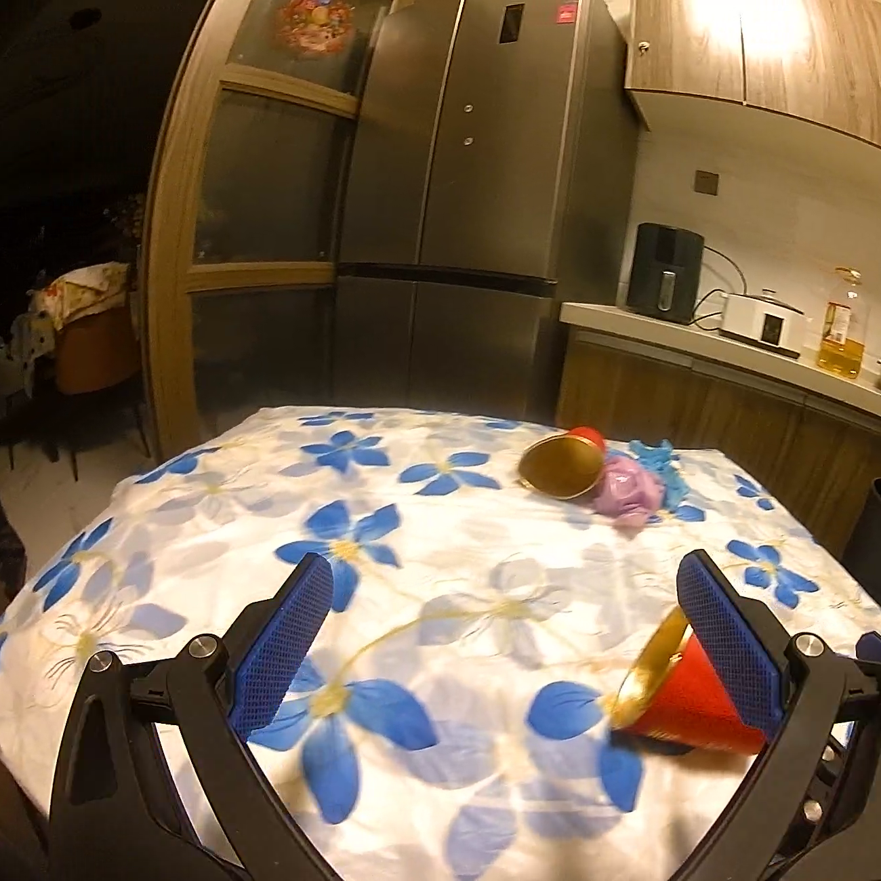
I'm curious how wide the crumpled purple bag is. Roughly is fine.
6 centimetres
Distance, the crumpled purple bag at [626, 499] to the fridge at [474, 204]? Roughly is fine.
84 centimetres
The counter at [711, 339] or the crumpled purple bag, farther from camera?
the counter
